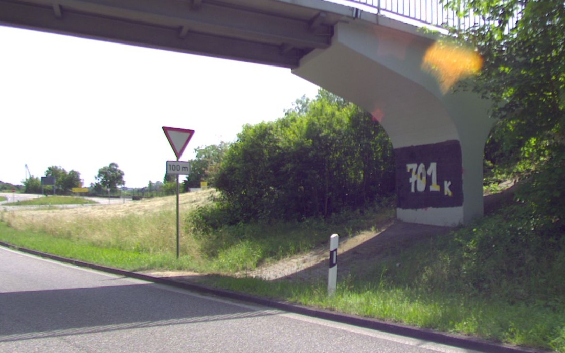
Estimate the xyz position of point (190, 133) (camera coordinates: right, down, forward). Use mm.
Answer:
(-2170, -1013, 12830)

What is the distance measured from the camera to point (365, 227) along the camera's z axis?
1370 cm

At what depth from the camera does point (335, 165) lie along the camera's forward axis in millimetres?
14605

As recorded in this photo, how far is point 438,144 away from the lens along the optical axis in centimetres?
1170

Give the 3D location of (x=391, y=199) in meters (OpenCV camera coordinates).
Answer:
(3.42, 0.69, 15.63)

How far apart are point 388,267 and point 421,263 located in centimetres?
72

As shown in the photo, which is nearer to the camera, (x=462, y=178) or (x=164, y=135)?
(x=462, y=178)

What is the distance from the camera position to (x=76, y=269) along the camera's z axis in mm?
13190

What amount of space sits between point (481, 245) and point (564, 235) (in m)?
1.48

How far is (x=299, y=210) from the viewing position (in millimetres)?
16139

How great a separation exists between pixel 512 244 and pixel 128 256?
10117 millimetres

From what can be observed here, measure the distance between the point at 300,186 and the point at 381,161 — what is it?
8.49 feet

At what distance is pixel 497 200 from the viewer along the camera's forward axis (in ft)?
42.3

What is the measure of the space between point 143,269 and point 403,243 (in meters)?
5.76

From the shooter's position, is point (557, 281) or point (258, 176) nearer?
point (557, 281)

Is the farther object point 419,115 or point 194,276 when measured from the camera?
point 419,115

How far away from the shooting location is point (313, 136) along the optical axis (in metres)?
15.0

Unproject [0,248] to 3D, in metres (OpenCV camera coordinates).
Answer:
(-10.46, 2.66, 20.79)

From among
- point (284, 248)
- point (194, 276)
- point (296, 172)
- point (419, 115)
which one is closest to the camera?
point (194, 276)

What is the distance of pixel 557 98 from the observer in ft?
30.8

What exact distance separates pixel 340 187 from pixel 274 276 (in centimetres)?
592

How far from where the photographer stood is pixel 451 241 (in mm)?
9883

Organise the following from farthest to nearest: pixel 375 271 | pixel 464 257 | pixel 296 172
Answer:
pixel 296 172
pixel 375 271
pixel 464 257
